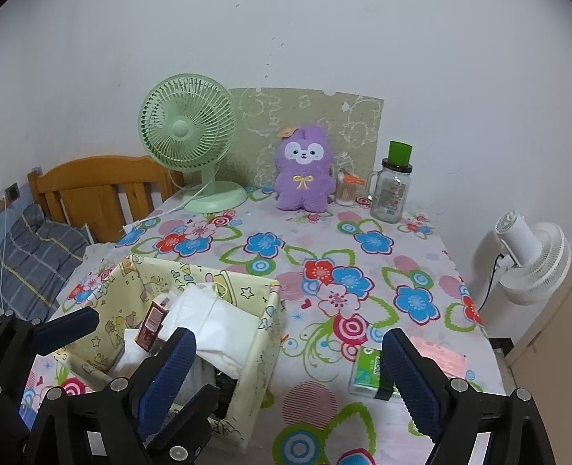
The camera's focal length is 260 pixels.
1. What's the range from the camera to the point at (175, 62)?
22.2 inches
2. I'd like the distance from the camera to the point at (398, 174).
20.4 inches
3. Which is closer: the point at (409, 357), the point at (408, 101)?
the point at (409, 357)
